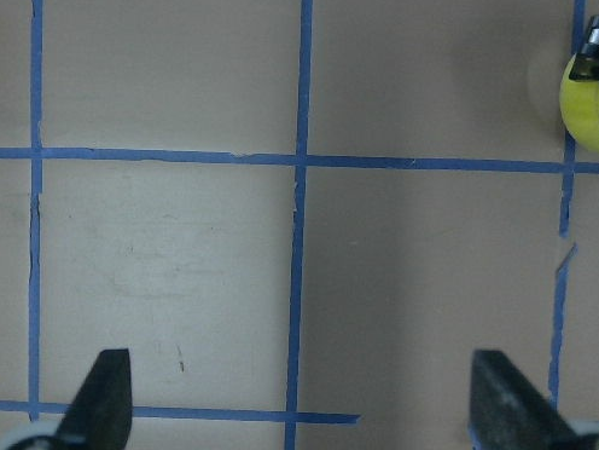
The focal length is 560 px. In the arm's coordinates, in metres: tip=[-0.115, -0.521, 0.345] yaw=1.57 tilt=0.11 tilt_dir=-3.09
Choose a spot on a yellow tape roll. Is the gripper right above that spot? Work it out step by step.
Yellow tape roll: pixel (594, 123)
Going straight down, the gripper lands at: (272, 221)
Error right in the picture ~ 0.266 m
Error up in the picture ~ 0.082 m
Picture right, in the arm's axes = (cos(yaw), sin(yaw)) = (cos(1.57), sin(1.57)) = (0.001, 1.000)
Picture up, in the arm's axes = (-sin(yaw), cos(yaw)) = (-1.000, 0.001)
Move = error right * picture right + error up * picture up = 0.266 * (0.001, 1.000) + 0.082 * (-1.000, 0.001) = (-0.082, 0.266) m
Target = tip + move = (-0.115, -0.521) + (-0.082, 0.266) = (-0.197, -0.255) m
Distance to move = sqrt((-0.082)**2 + 0.266**2) = 0.278 m
Lined up (within 0.02 m)? 0.278 >= 0.02, so no
